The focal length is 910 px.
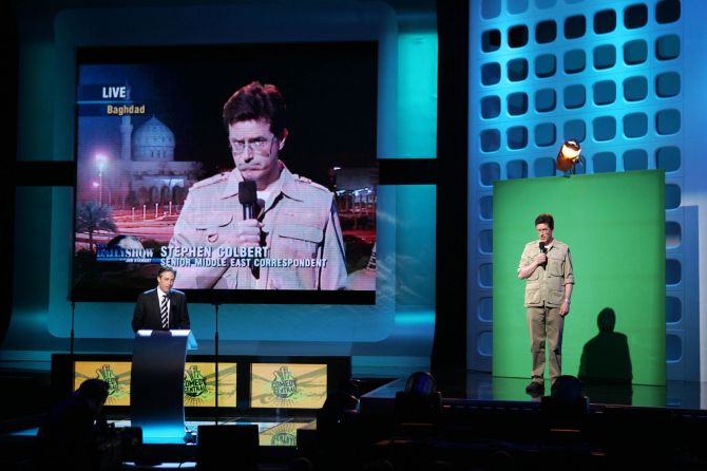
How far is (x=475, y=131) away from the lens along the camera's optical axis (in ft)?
35.1

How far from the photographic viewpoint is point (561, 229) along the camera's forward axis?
9.35 meters

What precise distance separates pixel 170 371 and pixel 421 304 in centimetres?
445

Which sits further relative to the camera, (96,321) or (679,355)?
(96,321)

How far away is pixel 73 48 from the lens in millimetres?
12085

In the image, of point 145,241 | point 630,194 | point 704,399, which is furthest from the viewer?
point 145,241

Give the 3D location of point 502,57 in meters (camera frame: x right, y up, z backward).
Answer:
(1.72, 2.04, -10.49)

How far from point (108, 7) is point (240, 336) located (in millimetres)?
4655

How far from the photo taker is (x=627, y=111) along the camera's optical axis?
960 centimetres

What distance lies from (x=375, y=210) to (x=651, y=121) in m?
3.50

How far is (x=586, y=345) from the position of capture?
9.06m

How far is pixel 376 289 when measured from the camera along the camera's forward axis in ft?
38.0

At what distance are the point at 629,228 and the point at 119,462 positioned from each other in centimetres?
535

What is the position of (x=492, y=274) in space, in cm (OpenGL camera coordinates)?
(160, -44, -1055)

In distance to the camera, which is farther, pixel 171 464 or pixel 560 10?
pixel 560 10

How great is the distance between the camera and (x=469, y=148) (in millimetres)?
10759

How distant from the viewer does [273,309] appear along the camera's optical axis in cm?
1188

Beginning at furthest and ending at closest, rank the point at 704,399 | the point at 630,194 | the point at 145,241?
the point at 145,241 → the point at 630,194 → the point at 704,399

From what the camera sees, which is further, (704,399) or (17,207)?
(17,207)

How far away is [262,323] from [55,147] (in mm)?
3619

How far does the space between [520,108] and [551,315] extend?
10.8 feet

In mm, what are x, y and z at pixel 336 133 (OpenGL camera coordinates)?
(-216, 1264, -11329)

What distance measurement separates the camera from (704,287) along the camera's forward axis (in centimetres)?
909
